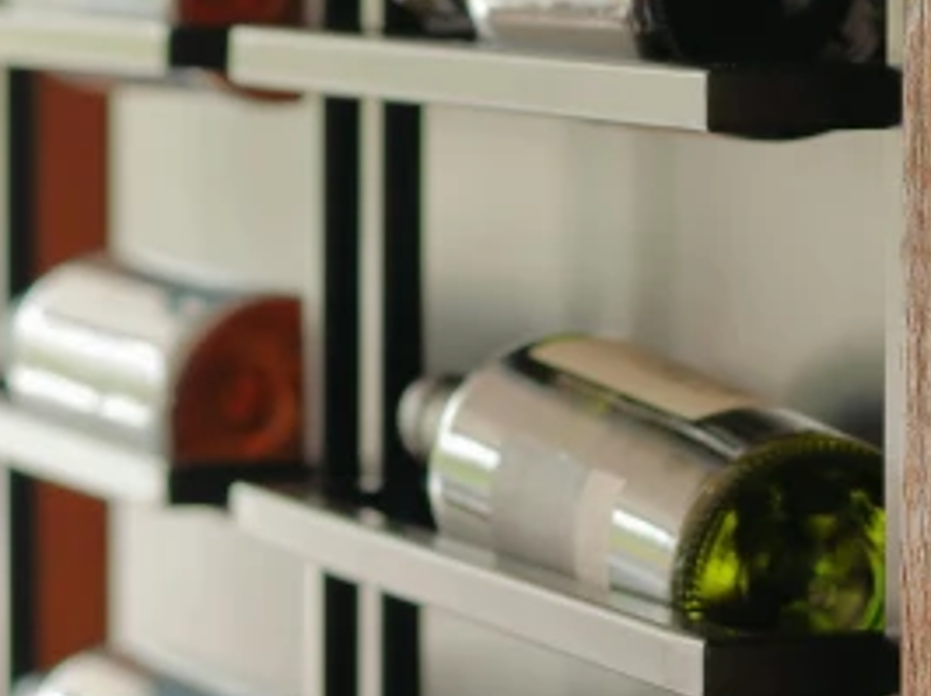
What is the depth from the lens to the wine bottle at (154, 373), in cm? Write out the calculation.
Edges: (8, 332), (304, 395)
Real span across the line of sight ≈ 9.1 cm
Span in the image = √((304 − 8)² + (395 − 332)²) = 303 px
Focal length ≈ 7630 px
Distance = focal length × real span / span in the image = 7630 × 9.1 / 303 = 229.2 cm
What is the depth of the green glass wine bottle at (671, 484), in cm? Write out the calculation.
Edges: (401, 396), (884, 581)
Real span across the line of sight ≈ 13.5 cm
Span in the image = √((884 − 401)² + (581 − 396)²) = 517 px
Distance = focal length × real span / span in the image = 7630 × 13.5 / 517 = 199.2 cm
